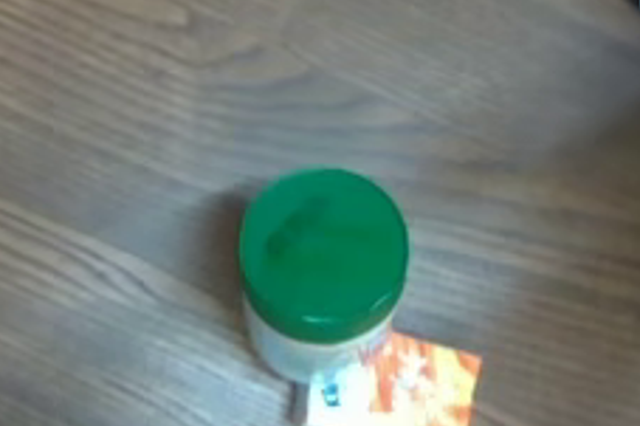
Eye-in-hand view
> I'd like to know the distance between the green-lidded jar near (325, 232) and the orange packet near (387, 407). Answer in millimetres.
Roughly 101 mm
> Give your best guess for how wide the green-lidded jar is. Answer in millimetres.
Roughly 61 mm
